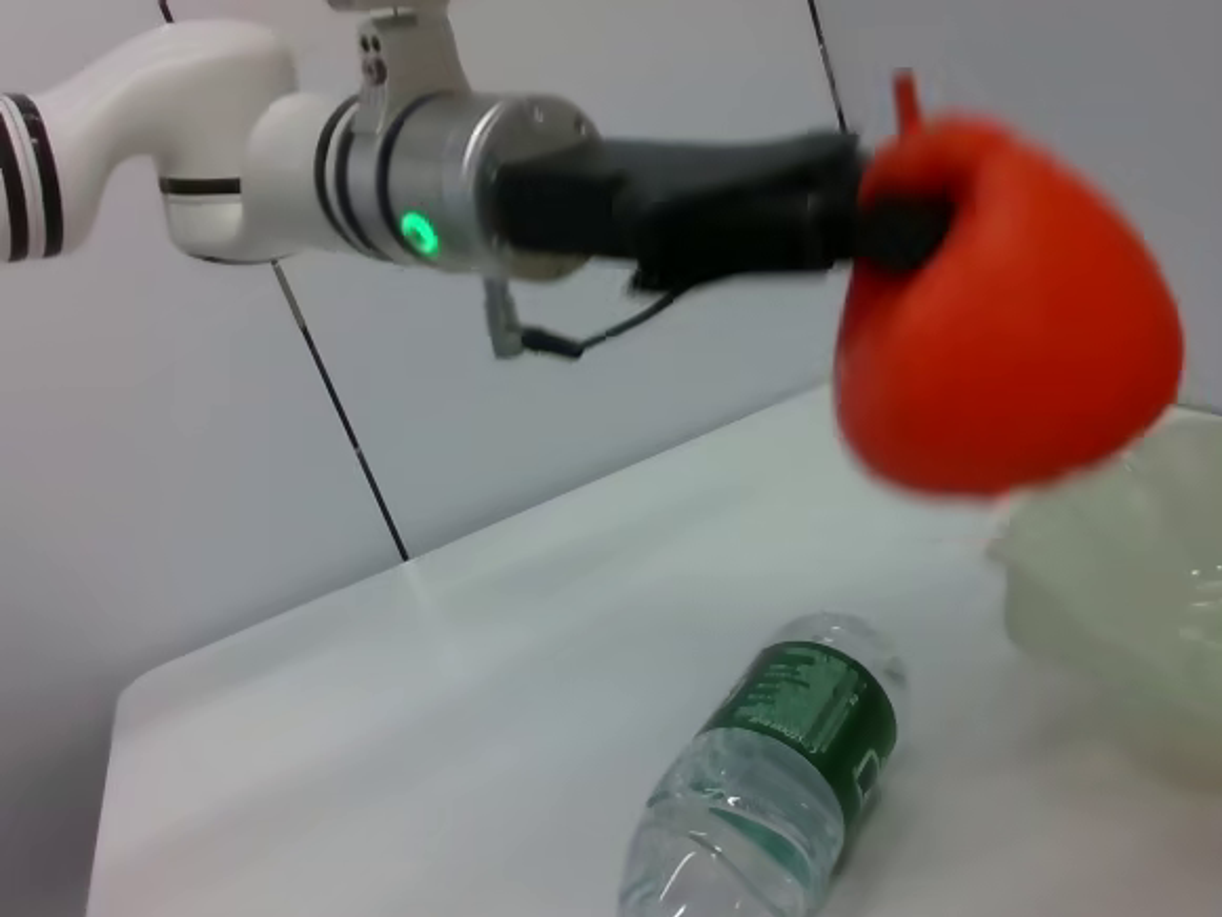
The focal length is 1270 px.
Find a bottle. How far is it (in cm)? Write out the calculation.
Location: (741, 836)
Opposite edges: (658, 785), (833, 867)
Span in pixels = √((833 - 658)² + (867 - 785)²) = 193 px
Actual span ≈ 6.0 cm
Depth = focal length · actual span / span in pixels = 1270 · 6.0 / 193 = 39.5 cm
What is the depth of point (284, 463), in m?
0.83
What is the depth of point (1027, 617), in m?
0.45
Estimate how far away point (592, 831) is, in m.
0.49
